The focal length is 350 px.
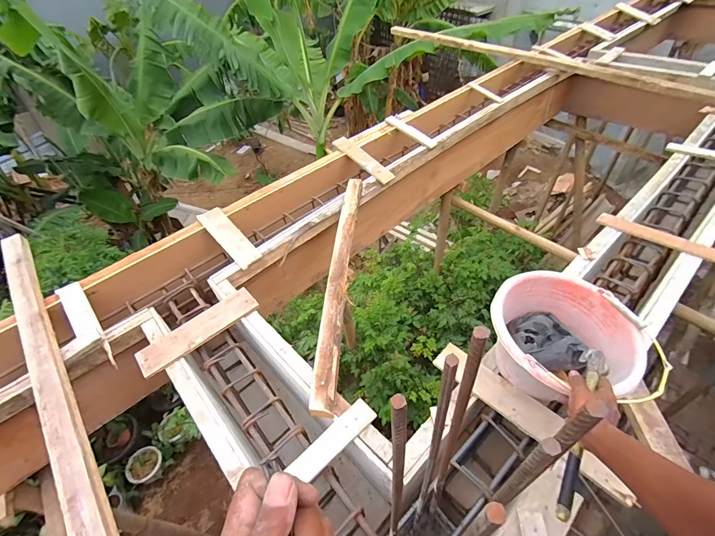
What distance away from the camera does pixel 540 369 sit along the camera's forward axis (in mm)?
661

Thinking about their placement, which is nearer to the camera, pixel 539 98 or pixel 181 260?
pixel 181 260

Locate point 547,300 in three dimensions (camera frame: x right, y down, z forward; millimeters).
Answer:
(465, 79, 847)

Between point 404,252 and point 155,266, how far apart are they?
162.4 cm

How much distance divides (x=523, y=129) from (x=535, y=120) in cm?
15.4

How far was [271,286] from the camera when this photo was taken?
142.3cm

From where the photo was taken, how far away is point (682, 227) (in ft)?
4.087

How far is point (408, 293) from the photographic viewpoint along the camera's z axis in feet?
8.214

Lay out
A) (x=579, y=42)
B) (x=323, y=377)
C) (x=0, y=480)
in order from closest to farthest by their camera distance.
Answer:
(x=323, y=377) → (x=0, y=480) → (x=579, y=42)

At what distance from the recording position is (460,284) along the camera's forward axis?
242.4 centimetres

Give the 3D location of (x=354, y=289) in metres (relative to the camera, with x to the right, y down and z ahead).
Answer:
(-0.024, 0.160, 2.633)

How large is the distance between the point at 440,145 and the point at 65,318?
156.2cm

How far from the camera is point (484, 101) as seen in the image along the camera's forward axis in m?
1.873

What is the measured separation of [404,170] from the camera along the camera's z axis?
151.1cm

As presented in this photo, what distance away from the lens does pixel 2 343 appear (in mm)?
1042

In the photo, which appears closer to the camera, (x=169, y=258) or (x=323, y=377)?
(x=323, y=377)

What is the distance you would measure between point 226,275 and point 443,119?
1317 mm

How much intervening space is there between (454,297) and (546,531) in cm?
187.3

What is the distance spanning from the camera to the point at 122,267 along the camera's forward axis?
1.136m

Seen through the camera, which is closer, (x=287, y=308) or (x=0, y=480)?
(x=0, y=480)

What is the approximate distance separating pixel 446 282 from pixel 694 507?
2.135m

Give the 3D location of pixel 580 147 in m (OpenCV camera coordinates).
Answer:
(1.557, -0.843, 2.415)

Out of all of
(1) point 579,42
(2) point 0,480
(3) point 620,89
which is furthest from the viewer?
(1) point 579,42
